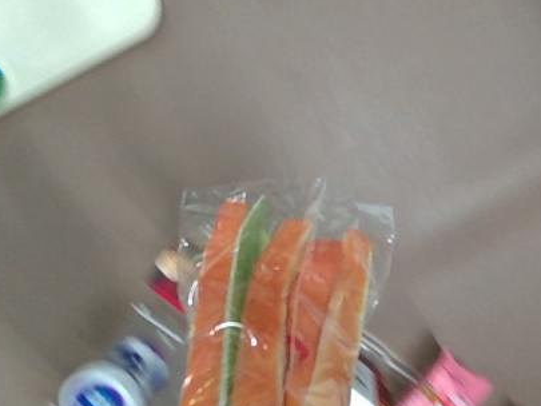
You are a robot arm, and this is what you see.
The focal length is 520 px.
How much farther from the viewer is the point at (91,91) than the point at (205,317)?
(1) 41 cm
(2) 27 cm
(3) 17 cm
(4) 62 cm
(1) 41 cm
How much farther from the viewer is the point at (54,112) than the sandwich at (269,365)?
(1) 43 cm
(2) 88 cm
(1) 43 cm
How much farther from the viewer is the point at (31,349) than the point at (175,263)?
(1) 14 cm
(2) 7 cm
(1) 14 cm
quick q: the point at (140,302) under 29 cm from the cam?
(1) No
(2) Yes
(1) No
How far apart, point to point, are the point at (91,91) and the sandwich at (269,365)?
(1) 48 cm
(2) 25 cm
(1) 48 cm
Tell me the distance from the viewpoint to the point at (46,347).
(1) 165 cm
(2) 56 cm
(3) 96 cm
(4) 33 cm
(2) 56 cm
